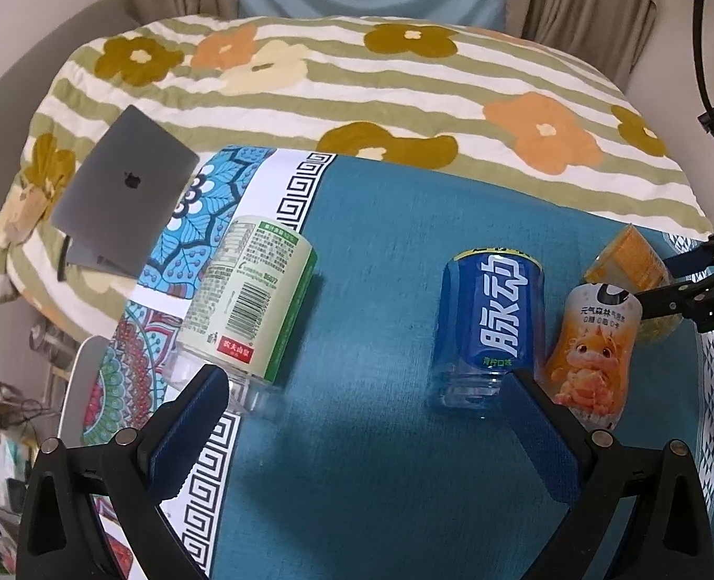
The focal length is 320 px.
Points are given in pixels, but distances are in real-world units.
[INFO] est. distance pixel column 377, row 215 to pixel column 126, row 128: 54 cm.
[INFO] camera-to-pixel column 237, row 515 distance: 16 cm.
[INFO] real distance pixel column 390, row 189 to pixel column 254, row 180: 12 cm.
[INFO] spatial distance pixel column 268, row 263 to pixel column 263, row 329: 4 cm.
